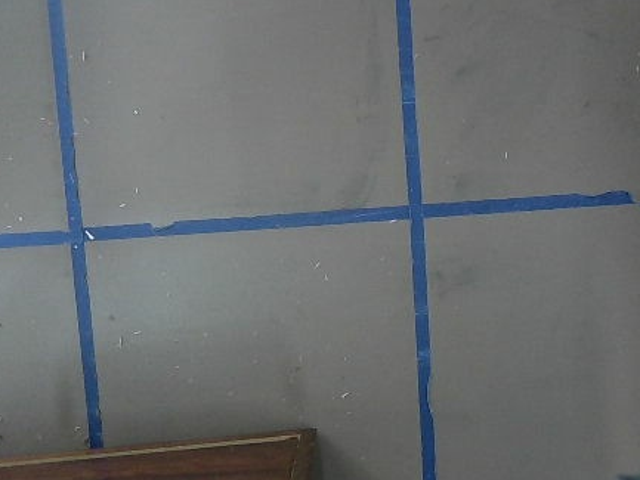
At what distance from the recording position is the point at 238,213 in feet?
1.621

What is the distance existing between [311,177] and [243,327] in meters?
0.119

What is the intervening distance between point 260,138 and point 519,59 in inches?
7.46

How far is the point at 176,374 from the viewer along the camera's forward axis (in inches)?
19.90

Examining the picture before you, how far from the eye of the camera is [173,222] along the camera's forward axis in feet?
1.630

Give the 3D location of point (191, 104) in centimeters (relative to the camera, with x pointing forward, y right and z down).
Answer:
(49.0, -9.0, -9.6)

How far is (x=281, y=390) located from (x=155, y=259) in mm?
132

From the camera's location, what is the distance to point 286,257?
495 millimetres

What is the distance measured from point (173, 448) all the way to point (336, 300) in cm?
16.0

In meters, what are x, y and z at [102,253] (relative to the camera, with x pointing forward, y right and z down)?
(0.501, -0.156, 0.010)

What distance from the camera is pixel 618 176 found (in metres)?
0.480

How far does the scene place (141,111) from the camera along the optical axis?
492 millimetres

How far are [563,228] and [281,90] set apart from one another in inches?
8.78

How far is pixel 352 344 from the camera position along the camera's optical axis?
0.498 m

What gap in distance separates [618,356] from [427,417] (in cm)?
14.5

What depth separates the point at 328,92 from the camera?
0.485m

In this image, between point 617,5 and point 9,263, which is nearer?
point 617,5

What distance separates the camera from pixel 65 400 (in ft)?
1.675

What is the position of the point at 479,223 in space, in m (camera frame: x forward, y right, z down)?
(0.487, 0.114, -0.012)
